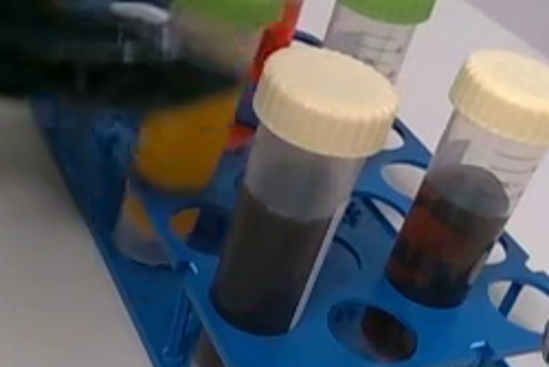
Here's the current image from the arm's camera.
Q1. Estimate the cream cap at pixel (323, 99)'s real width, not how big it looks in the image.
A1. 1.3 inches wide.

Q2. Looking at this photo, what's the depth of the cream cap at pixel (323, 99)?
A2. 8.1 inches from the camera.

